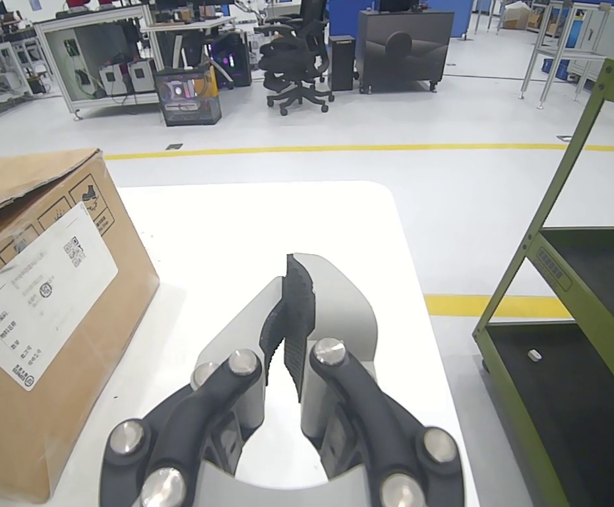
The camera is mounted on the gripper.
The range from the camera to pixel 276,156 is 216.1 centimetres.
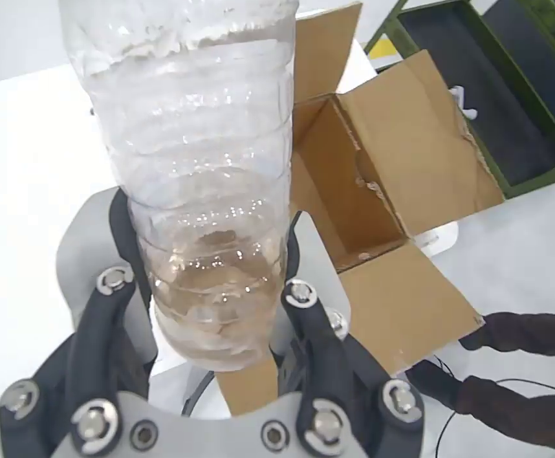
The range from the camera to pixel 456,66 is 108.0 centimetres.
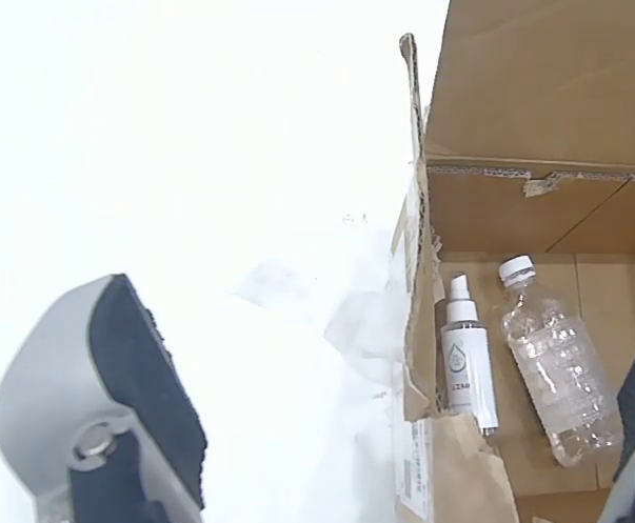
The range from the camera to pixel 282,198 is 49.2 centimetres.
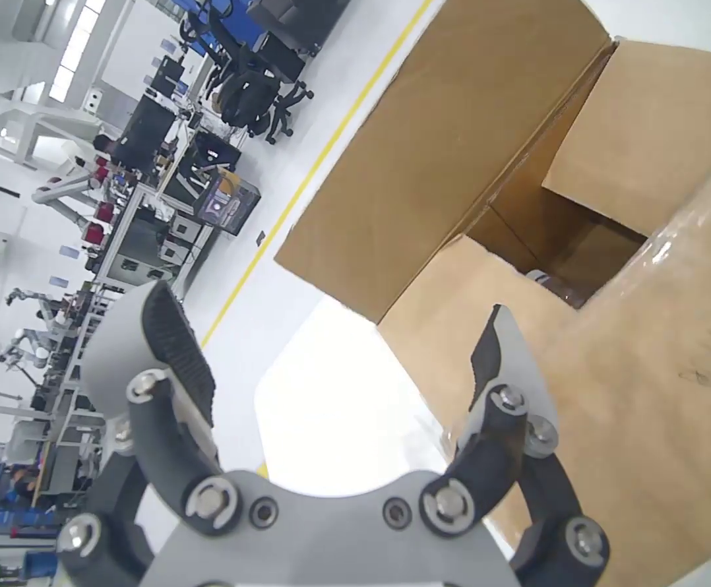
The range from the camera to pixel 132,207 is 273.0 centimetres.
